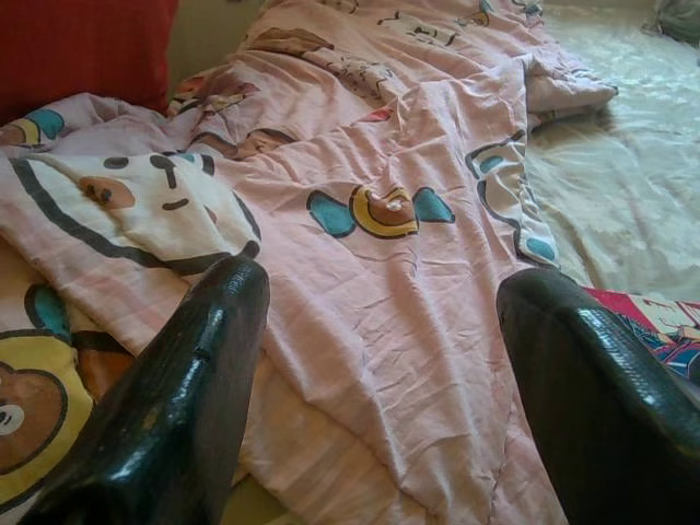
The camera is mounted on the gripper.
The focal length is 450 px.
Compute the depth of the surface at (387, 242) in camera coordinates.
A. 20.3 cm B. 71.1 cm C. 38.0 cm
C
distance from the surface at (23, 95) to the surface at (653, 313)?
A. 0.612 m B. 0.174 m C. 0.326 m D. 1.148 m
A
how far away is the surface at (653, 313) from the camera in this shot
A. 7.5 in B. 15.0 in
B
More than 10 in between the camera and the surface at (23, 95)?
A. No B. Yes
B
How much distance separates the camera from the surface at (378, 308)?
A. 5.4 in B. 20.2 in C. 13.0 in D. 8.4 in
C
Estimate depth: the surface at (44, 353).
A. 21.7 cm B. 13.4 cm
A
